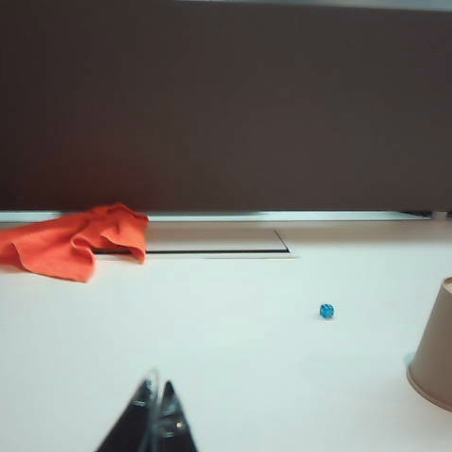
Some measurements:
Tell the distance of the fingers tips to the blue die. Use mm.
407 mm.
